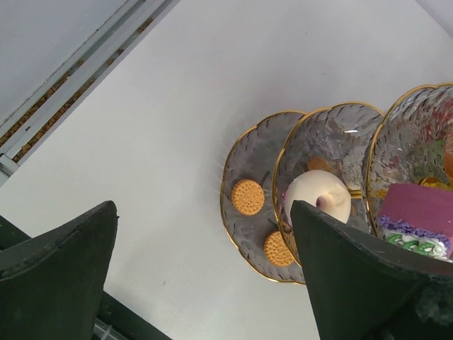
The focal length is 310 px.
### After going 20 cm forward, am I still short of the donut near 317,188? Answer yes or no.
no

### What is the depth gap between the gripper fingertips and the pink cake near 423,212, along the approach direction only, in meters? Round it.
Around 0.02 m forward.

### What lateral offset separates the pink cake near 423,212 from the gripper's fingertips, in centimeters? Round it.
14 cm to the right.

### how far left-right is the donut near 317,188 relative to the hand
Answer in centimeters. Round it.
Something like 11 cm to the right.

